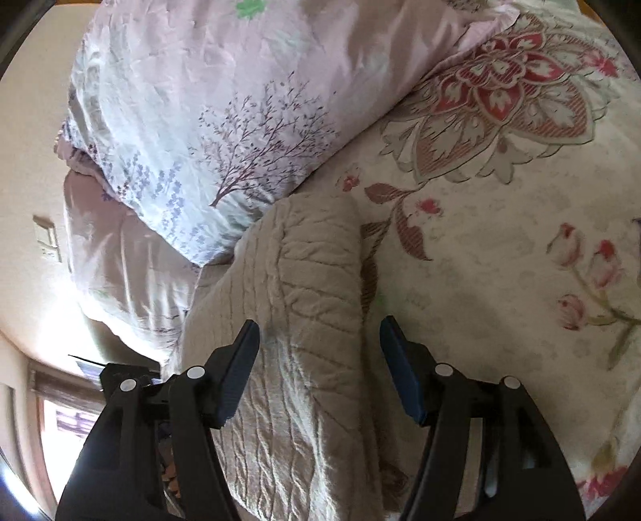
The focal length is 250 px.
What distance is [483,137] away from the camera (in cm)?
9.9

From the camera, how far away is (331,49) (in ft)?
0.361

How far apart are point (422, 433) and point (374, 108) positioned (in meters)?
0.194

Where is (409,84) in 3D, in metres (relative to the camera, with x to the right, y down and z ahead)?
(0.063, -0.122, 0.132)

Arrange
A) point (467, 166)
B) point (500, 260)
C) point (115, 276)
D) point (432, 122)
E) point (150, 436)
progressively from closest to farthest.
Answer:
point (150, 436), point (500, 260), point (467, 166), point (432, 122), point (115, 276)

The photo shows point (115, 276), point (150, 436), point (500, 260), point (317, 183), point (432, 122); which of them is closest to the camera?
point (150, 436)

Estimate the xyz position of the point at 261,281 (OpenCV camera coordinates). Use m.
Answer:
(-0.033, 0.012, 0.135)

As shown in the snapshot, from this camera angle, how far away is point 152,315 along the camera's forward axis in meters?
0.388

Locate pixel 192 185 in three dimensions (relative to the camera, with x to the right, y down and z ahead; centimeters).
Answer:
(-11.7, -6.9, 19.9)

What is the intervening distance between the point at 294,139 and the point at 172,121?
0.109 metres

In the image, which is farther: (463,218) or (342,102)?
(342,102)

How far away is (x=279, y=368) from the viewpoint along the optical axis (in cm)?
10.6

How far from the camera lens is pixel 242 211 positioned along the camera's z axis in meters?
0.224

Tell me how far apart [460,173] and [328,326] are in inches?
4.00

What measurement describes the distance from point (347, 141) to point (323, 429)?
18.4 centimetres

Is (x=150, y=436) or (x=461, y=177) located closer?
(x=150, y=436)

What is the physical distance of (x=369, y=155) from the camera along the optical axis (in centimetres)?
16.7

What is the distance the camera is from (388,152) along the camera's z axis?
15.3cm

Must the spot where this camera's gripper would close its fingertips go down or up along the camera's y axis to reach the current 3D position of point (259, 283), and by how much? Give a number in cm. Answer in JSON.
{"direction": "up", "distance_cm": 2.3}

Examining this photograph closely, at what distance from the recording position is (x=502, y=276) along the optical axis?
8.2cm

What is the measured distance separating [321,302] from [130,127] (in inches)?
9.89

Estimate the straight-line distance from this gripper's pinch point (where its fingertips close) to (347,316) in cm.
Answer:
2.6

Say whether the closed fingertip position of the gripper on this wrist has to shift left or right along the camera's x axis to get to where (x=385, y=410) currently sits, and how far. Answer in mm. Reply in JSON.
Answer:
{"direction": "right", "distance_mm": 32}

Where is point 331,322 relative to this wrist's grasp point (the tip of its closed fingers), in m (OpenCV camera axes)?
(0.004, -0.010, -0.024)

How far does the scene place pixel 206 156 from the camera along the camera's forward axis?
0.576ft

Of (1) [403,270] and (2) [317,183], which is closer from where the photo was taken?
(1) [403,270]

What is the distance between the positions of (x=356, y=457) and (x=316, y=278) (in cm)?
8.4
